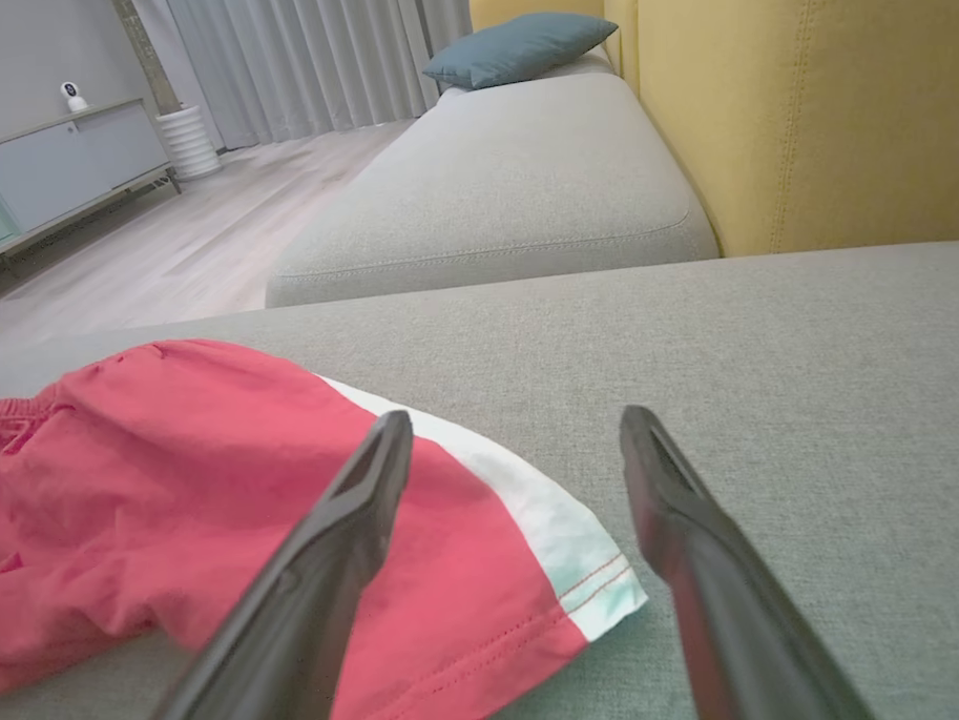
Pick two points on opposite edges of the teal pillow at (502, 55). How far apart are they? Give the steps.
Real span ≈ 51.7 cm
Edges: (437, 79), (602, 19)
Apparent span = √((602 - 437)² + (79 - 19)²) = 176 px
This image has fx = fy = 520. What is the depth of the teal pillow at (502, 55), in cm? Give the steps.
Depth = focal length · real span / apparent span = 520 · 51.7 / 176 = 152.8 cm
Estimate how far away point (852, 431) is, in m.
0.222
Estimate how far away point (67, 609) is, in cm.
17.9
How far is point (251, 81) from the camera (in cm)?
345.4
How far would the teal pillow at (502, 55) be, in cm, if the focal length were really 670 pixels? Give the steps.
Depth = focal length · real span / apparent span = 670 · 51.7 / 176 = 196.8 cm
